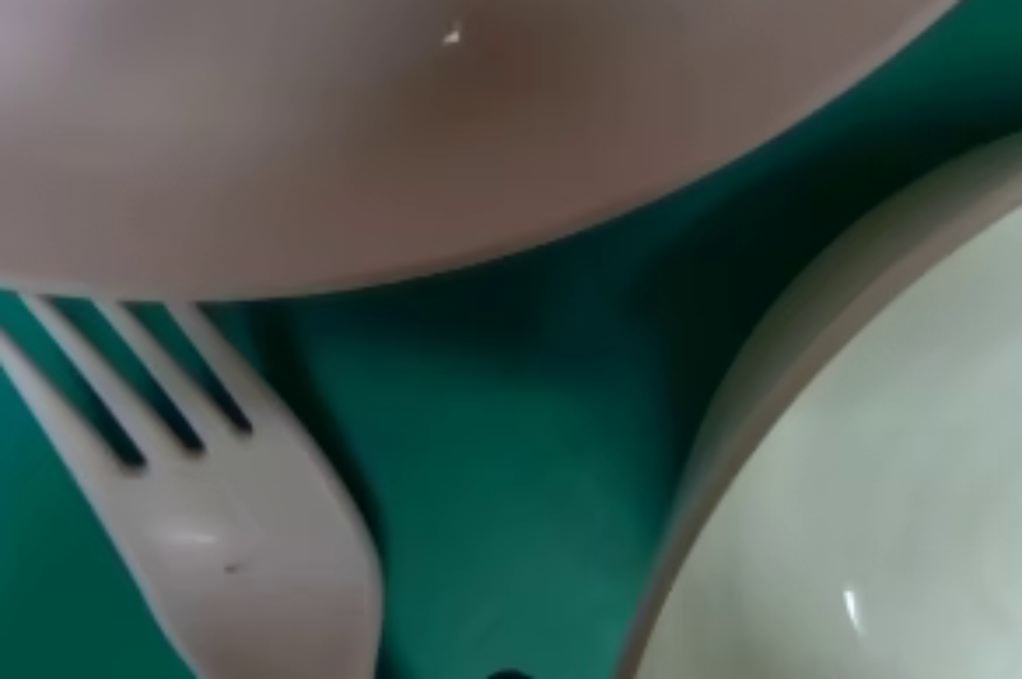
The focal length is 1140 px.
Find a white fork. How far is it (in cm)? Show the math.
Position in the image: (239, 537)
Endpoints: (142, 584), (327, 470)
Span in the image = √((327 − 142)² + (584 − 470)²) = 217 px
Real span ≈ 2.4 cm
Distance from the camera = focal length × real span ÷ span in the image = 1140 × 2.4 ÷ 217 = 12.6 cm
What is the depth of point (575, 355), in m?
0.122
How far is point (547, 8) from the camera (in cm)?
10.6
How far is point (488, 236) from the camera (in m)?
0.098
